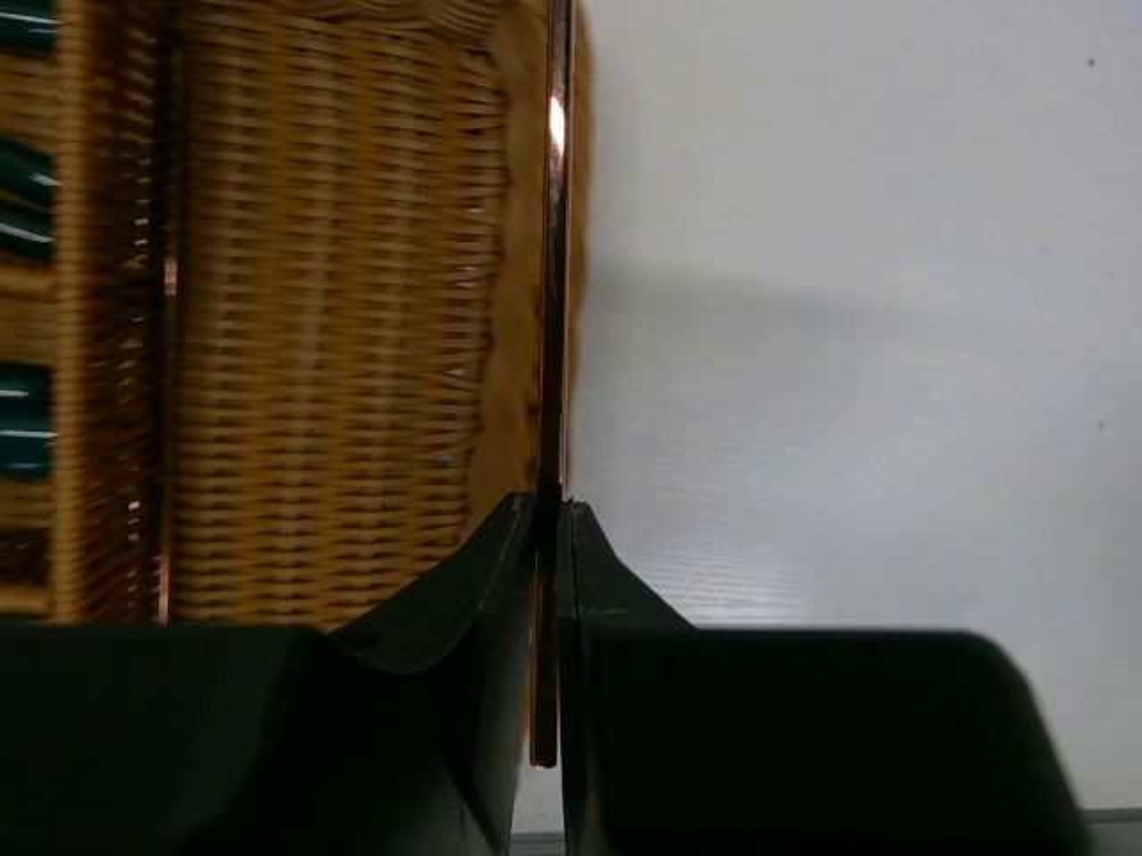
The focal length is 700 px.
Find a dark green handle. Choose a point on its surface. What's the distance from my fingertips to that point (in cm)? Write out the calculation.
Where the fingertips would meet: at (542, 513), depth ≈ 14.9 cm
Dark green handle: at (25, 186), depth ≈ 20.6 cm
Ahead = object depth − fingertip depth = 20.6 − 14.9 = 5.7 cm
Right of the fingertips ≈ -15.6 cm
Down from the fingertips ≈ -9.0 cm
Straight-line distance = √(ahead² + right² + down²) = √(5.7² + (-15.6)² + (-9.0)²) = 18.9 cm
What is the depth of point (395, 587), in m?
0.250
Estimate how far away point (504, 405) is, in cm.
24.3
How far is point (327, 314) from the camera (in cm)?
23.3
